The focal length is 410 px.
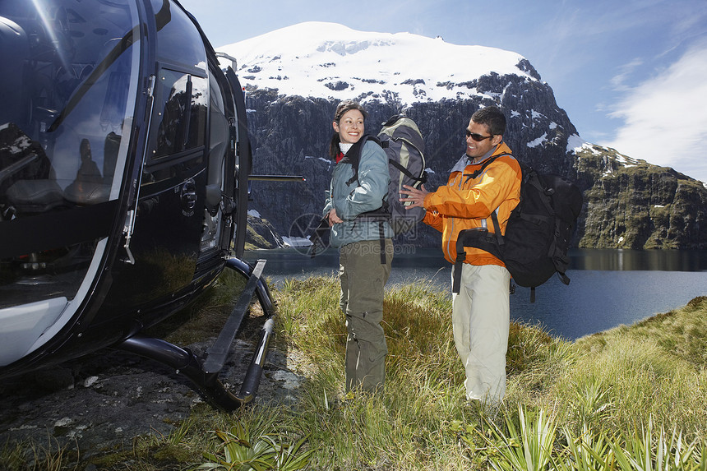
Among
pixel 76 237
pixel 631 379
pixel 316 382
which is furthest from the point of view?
pixel 631 379

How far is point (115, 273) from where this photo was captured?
189 cm

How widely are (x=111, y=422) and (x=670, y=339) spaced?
45.6ft

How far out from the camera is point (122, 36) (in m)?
2.03

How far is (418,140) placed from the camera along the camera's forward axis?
2877mm

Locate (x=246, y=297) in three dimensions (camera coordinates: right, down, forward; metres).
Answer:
(-0.90, 0.52, 3.47)

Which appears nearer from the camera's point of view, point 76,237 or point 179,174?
point 76,237

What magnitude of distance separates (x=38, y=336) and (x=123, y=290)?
383 millimetres

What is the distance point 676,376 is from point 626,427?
2722 millimetres

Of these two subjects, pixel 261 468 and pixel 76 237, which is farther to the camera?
pixel 261 468

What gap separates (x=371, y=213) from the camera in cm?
282

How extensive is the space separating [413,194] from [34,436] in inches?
106

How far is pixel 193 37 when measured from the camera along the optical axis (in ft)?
9.78

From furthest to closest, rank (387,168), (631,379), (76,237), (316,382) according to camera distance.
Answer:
(631,379) > (316,382) > (387,168) > (76,237)

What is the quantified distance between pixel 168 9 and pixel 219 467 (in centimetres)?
280

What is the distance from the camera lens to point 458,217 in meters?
2.88

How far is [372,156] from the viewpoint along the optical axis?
269 cm

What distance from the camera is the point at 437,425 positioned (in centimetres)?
255

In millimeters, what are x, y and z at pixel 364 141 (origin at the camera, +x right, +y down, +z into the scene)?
(74, -626, 2760)

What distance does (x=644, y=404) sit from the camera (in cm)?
337

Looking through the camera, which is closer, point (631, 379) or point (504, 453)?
point (504, 453)

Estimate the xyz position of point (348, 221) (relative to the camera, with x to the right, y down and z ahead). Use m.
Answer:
(-0.04, -0.10, 2.84)

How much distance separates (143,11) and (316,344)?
10.2 ft
